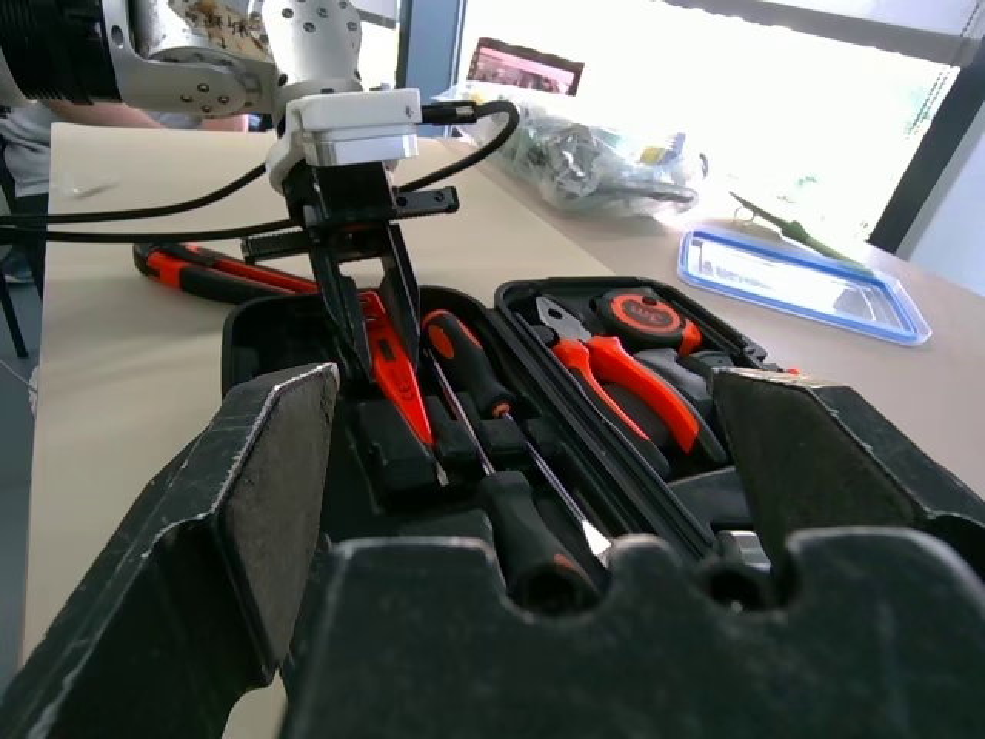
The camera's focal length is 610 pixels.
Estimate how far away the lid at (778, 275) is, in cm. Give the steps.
Real size ≈ 20.6 cm
Opposite edges: (681, 248), (921, 316)
Apparent size = √((921 - 681)² + (316 - 248)²) = 249 px
Depth = focal length × real size / apparent size = 610 × 20.6 / 249 = 50.5 cm
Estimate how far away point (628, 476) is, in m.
0.252
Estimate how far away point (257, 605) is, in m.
0.063
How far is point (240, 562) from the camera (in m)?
0.061
